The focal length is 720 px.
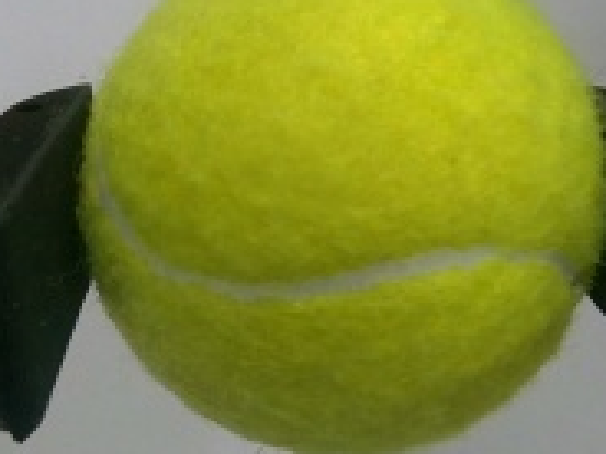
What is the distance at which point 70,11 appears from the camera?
323 mm

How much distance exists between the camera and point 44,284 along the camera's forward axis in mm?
86

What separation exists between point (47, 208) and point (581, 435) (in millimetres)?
214

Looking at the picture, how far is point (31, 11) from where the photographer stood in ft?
1.053

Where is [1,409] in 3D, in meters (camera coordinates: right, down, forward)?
(-0.034, 0.021, 0.080)

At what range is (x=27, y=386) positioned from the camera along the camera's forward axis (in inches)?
3.23

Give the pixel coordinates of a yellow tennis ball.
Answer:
(337,189)

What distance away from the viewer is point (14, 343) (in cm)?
7.9

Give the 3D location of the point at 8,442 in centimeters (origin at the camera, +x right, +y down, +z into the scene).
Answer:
(-9.1, 6.6, 22.0)

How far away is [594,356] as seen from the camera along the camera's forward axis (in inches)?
10.26

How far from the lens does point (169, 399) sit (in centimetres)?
23.4

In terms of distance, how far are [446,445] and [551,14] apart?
0.754ft

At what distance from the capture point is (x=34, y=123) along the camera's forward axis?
93mm
